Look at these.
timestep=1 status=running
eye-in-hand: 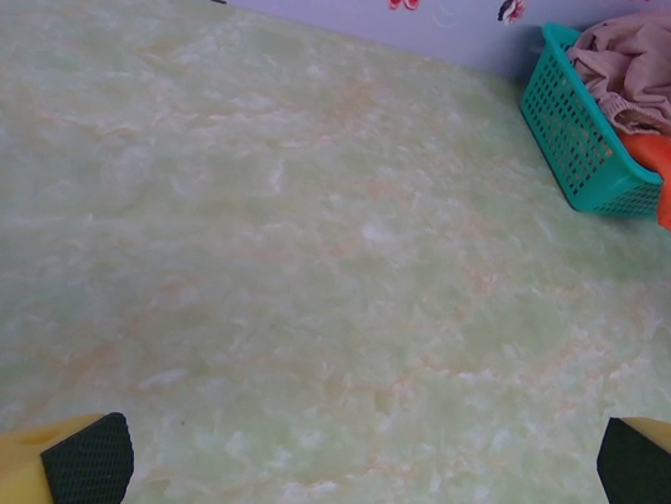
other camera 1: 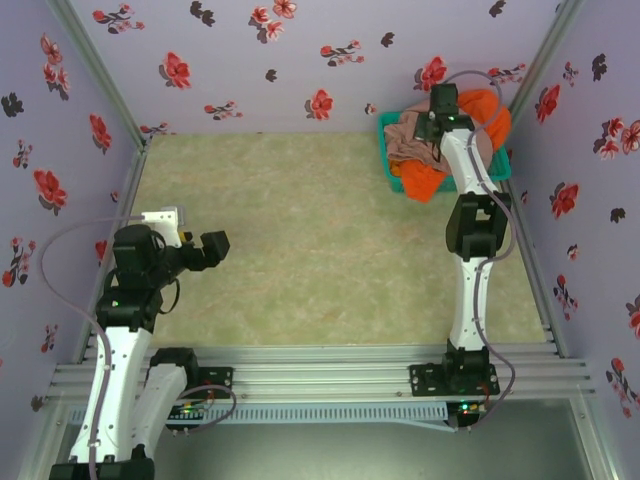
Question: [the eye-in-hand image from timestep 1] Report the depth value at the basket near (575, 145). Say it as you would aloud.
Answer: fifty-seven centimetres

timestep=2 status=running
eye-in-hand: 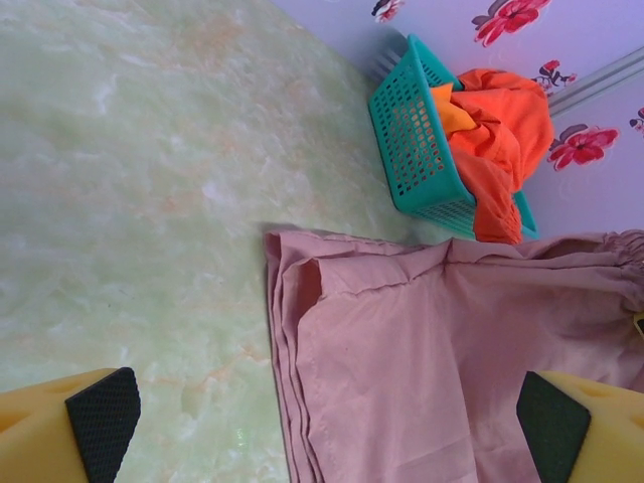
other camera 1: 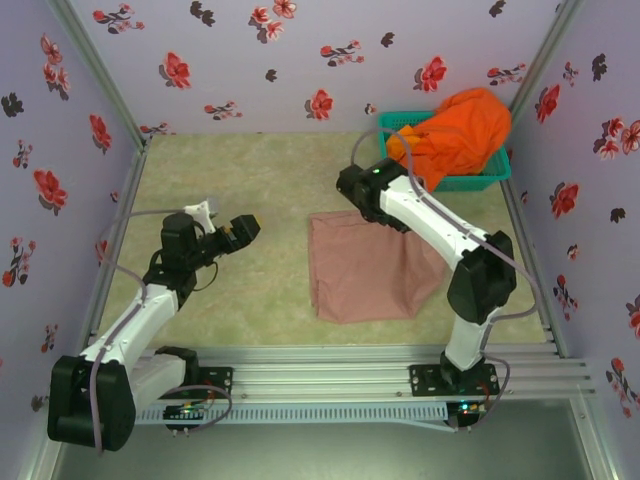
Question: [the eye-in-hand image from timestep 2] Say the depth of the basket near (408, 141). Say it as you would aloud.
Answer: fifty-three centimetres

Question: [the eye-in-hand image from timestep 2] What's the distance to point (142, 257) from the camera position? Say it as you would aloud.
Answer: twenty-five centimetres

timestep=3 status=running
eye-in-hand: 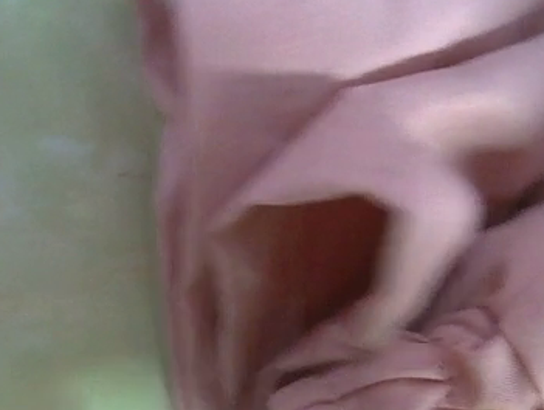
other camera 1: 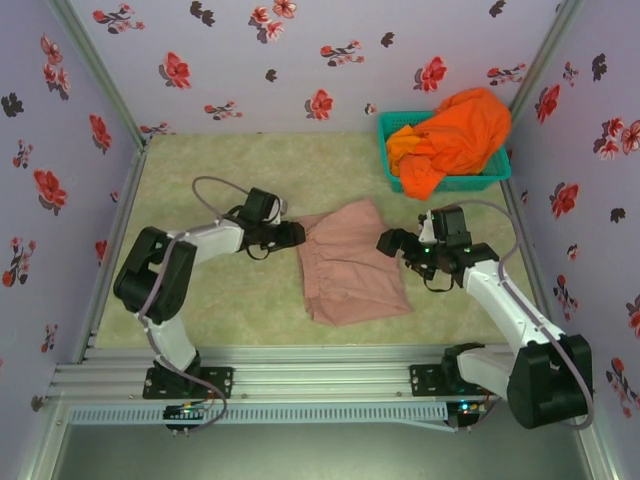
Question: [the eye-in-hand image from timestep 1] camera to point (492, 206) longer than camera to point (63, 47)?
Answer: yes

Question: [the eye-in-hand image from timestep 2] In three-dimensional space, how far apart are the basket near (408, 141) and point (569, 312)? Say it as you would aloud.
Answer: twenty-eight centimetres

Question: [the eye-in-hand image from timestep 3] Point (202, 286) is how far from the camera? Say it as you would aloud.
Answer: ten centimetres

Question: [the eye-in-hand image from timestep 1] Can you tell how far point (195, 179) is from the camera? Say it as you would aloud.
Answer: forty-one centimetres

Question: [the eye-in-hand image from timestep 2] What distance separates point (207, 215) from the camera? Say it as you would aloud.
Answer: thirty centimetres

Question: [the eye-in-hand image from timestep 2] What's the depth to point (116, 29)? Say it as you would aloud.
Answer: thirty centimetres

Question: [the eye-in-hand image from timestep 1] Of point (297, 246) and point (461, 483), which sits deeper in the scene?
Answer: point (297, 246)

